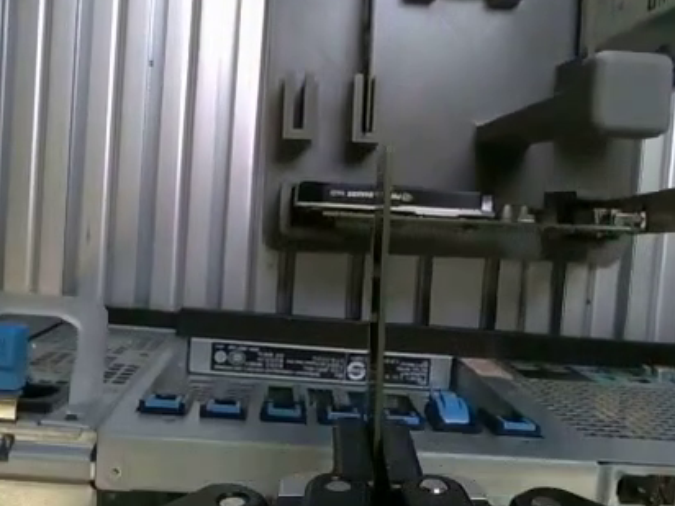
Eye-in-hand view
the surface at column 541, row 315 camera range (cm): 38
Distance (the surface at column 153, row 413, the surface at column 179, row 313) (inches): 6
